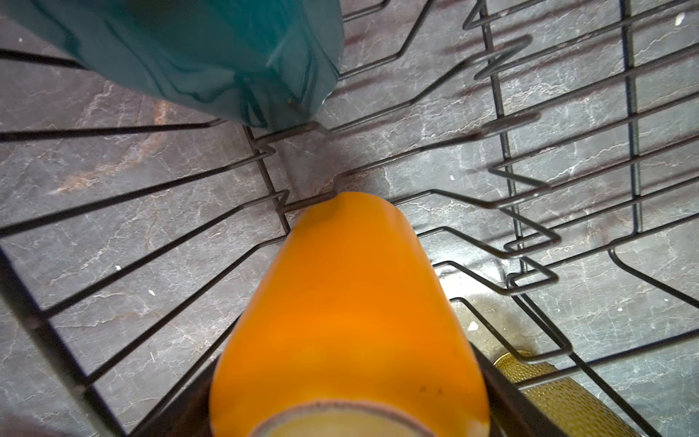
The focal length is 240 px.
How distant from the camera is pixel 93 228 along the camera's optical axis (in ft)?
0.596

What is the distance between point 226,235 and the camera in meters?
0.185

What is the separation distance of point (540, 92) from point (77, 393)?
10.77 inches

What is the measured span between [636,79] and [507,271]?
14.9 centimetres

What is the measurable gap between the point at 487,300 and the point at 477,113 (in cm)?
13.9

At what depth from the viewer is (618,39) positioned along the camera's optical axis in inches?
6.35

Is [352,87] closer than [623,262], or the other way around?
[352,87]

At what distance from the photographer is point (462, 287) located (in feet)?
0.656

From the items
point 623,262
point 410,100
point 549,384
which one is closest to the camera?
point 410,100

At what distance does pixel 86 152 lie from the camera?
16.9 centimetres

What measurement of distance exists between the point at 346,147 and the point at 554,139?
5.85 inches

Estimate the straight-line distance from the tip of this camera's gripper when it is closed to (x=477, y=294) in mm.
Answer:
152

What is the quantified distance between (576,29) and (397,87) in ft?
0.394

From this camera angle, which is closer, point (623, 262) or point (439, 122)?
point (439, 122)

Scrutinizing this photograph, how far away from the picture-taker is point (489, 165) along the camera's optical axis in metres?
0.178

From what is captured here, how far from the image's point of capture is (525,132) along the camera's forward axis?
173 mm

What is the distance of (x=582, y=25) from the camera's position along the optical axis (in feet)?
0.521

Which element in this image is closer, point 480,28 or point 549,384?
point 480,28

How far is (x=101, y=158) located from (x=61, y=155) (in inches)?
1.04

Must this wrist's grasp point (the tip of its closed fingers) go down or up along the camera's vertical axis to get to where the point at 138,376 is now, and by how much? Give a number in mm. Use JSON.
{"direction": "down", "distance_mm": 79}

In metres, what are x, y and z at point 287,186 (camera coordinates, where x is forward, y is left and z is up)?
(0.178, 0.043, 0.020)

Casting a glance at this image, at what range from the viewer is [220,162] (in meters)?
0.173

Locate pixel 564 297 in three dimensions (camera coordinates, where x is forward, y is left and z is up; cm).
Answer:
(20.5, -18.2, -6.3)

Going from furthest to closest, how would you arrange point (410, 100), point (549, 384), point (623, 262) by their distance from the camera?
1. point (623, 262)
2. point (549, 384)
3. point (410, 100)

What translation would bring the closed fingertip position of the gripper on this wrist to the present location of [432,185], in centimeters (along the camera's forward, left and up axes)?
(8.5, -6.2, 7.2)

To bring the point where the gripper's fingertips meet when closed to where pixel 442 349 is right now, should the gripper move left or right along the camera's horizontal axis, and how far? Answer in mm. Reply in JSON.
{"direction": "right", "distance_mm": 23}

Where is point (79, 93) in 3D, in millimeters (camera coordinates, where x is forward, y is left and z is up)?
(161, 177, 76)
